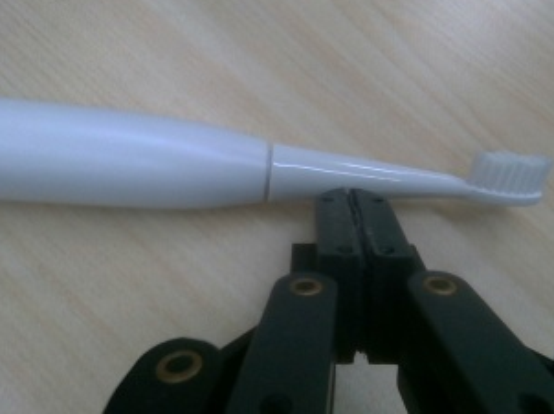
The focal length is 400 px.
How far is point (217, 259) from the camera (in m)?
0.111
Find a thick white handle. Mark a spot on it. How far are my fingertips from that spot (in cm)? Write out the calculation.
Where the fingertips would meet: pixel (342, 217), depth ≈ 11.2 cm
Thick white handle: pixel (10, 149), depth ≈ 9.4 cm
Ahead = object depth − fingertip depth = 9.4 − 11.2 = -1.8 cm
Right of the fingertips ≈ -8.1 cm
Down from the fingertips ≈ -1.7 cm
Straight-line distance = √(ahead² + right² + down²) = √((-1.8)² + (-8.1)² + (-1.7)²) = 8.5 cm
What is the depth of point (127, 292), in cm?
10.5
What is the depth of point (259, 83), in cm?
13.2
